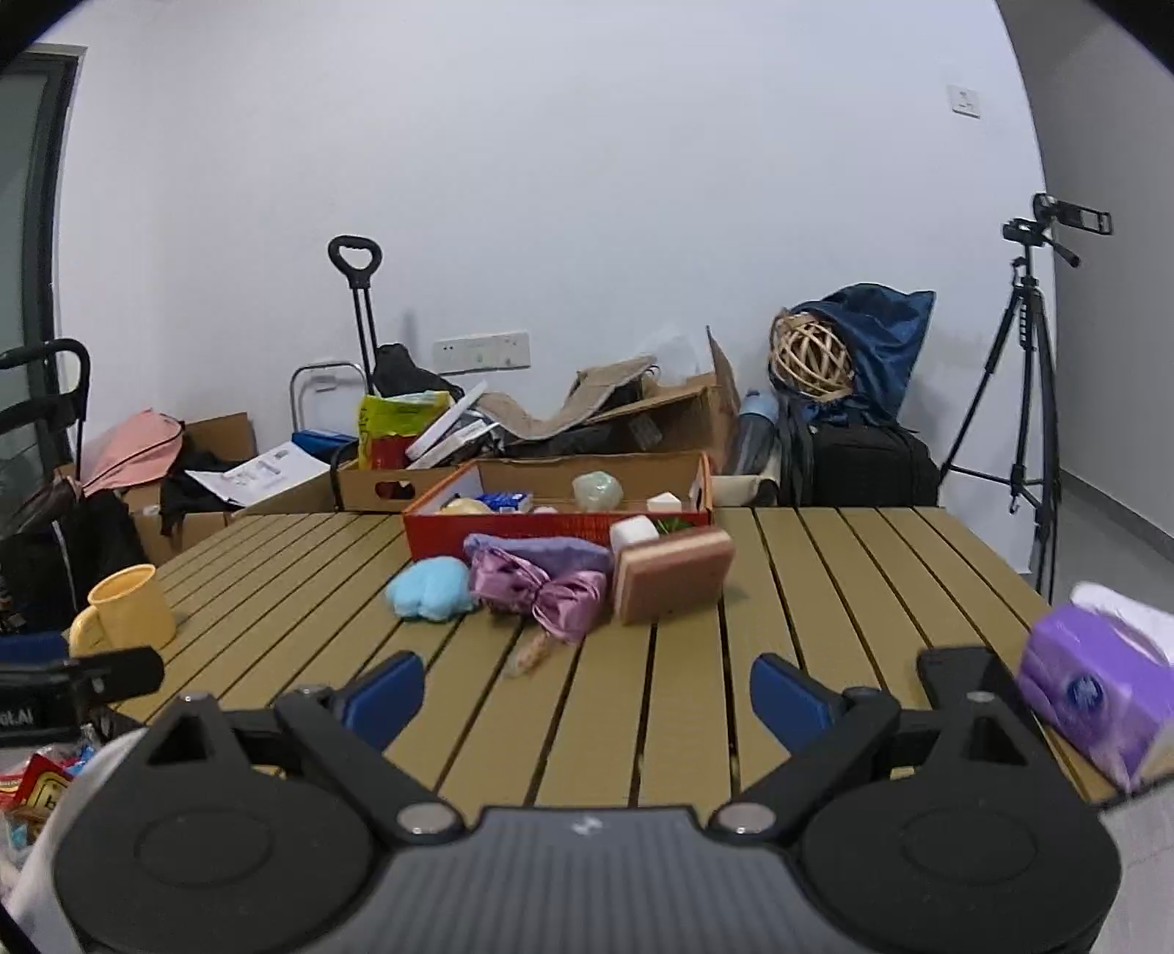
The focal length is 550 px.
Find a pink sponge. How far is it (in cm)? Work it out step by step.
Position in the image: (671, 573)
Opposite edges: (613, 592), (732, 560)
Apparent size = √((732 - 613)² + (592 - 560)²) = 123 px
Physical size ≈ 10.1 cm
Distance from the camera = focal length · physical size / apparent size = 550 · 10.1 / 123 = 45.2 cm
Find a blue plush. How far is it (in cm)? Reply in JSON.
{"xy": [433, 585], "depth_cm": 48.0}
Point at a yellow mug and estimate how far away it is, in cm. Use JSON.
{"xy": [125, 609], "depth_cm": 39.9}
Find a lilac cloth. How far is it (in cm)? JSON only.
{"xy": [544, 550], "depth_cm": 46.9}
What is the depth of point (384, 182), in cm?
114.0
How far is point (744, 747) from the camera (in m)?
0.308
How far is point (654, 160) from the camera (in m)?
1.026
